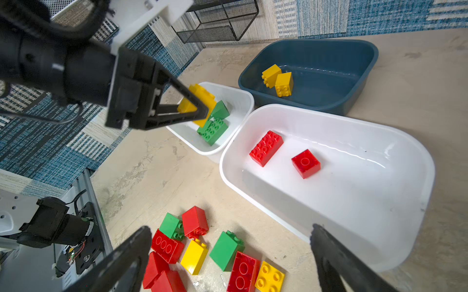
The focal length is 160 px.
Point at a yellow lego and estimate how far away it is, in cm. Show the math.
Location: (192, 260)
Edge pixels: (185, 252), (204, 260)
Span in pixels = √((204 - 185)² + (260 - 252)²) = 21 px
Physical span ≈ 3.6 cm
Distance from the camera = focal length · physical span / span in pixels = 160 · 3.6 / 21 = 27.4 cm
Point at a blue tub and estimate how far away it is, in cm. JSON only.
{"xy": [330, 66], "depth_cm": 35.5}
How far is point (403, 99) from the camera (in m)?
0.27
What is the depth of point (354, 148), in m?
0.25
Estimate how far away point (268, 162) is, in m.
0.32
